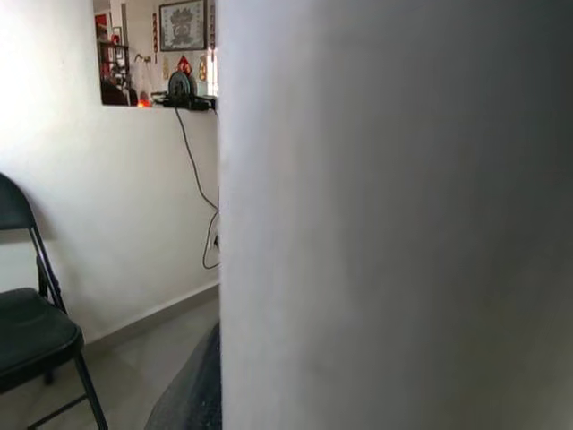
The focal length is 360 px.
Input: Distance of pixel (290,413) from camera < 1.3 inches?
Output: No.
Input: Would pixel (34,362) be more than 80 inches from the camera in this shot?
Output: No.
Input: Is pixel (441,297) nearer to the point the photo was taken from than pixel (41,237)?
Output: Yes.
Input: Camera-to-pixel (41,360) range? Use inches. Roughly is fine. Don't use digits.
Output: Thirty-two inches.
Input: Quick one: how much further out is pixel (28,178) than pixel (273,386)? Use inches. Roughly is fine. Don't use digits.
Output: Thirty-five inches.
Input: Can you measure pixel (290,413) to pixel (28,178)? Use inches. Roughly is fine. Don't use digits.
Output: Forty-five inches.
